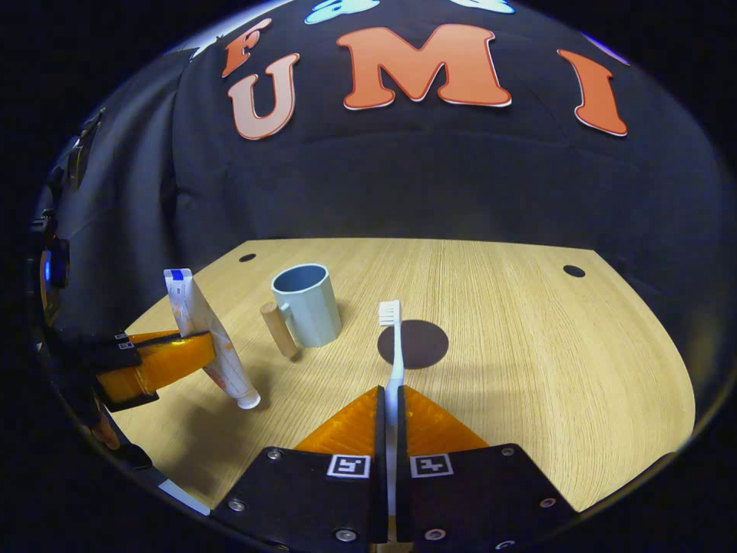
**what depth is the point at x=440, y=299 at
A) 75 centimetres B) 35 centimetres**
B

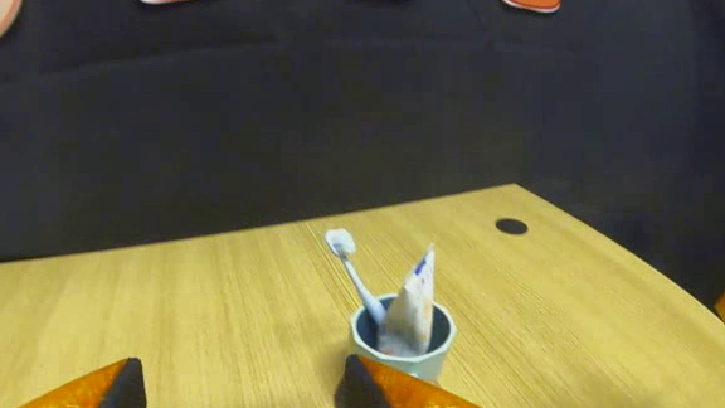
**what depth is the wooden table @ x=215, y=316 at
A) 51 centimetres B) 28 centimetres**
A

